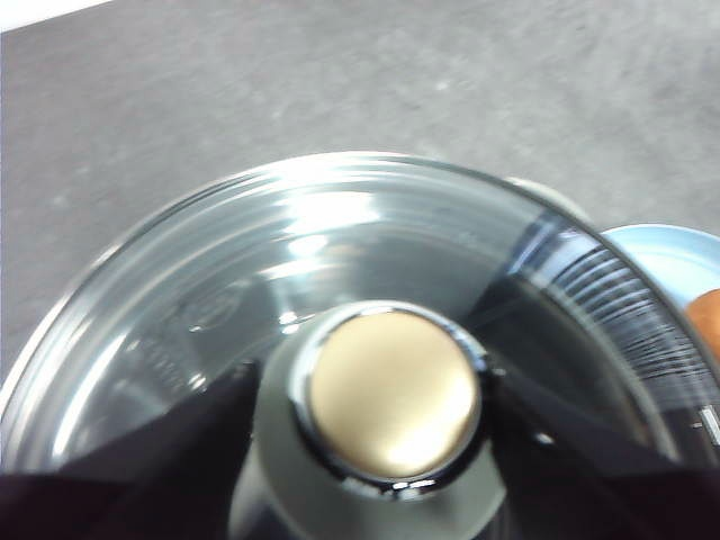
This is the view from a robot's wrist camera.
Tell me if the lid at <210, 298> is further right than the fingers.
No
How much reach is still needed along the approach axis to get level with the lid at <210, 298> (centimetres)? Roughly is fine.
8 centimetres
